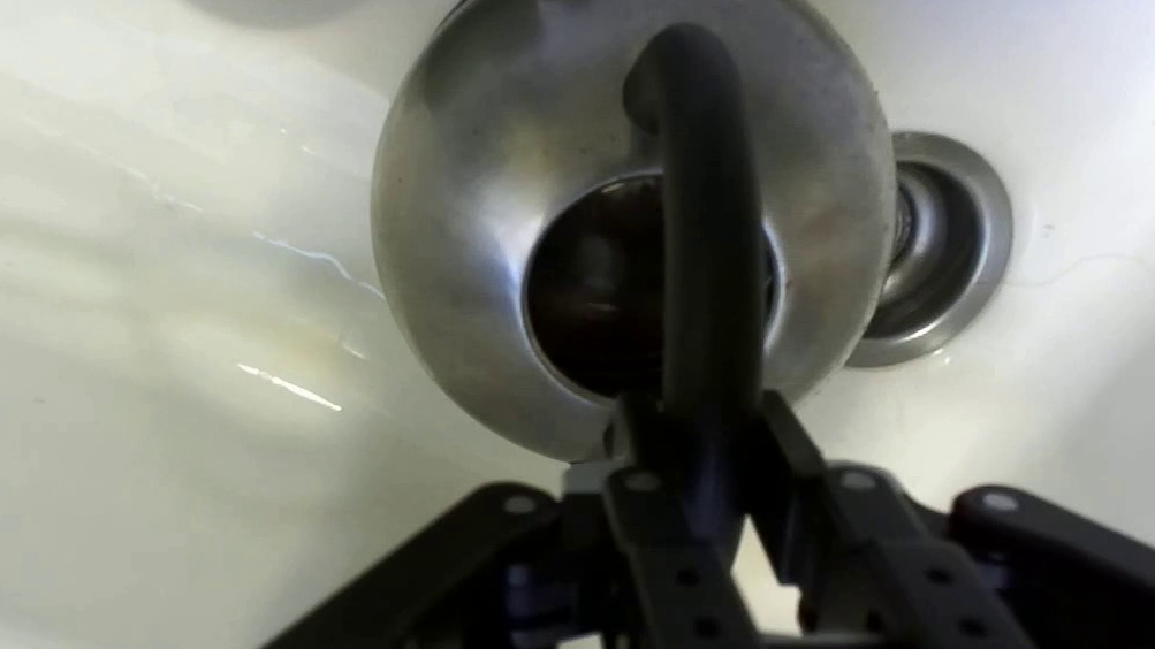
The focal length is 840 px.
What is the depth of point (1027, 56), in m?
0.335
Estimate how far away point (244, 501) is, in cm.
42.0
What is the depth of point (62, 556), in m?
0.428
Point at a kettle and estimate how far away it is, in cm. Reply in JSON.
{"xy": [529, 186], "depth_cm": 20.1}
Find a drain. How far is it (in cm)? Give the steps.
Location: (954, 215)
Edges: (918, 355), (962, 145)
Span in pixels = √((962 − 918)² + (355 − 145)²) = 215 px
True span ≈ 9.5 cm
Depth = focal length × true span / span in pixels = 840 × 9.5 / 215 = 37.1 cm
